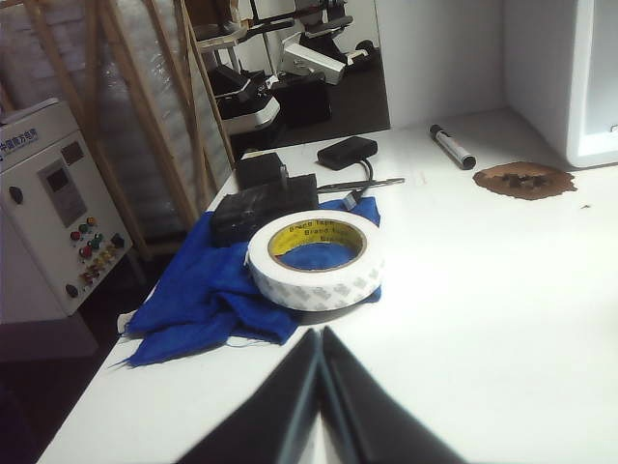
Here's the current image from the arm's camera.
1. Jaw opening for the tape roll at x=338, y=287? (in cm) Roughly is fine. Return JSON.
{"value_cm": 11}
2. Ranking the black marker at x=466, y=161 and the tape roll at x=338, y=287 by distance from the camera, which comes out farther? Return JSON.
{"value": "black marker"}
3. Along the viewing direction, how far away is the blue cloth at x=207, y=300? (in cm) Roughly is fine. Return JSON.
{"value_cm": 38}
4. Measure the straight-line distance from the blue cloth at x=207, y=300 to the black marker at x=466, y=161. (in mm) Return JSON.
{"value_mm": 340}
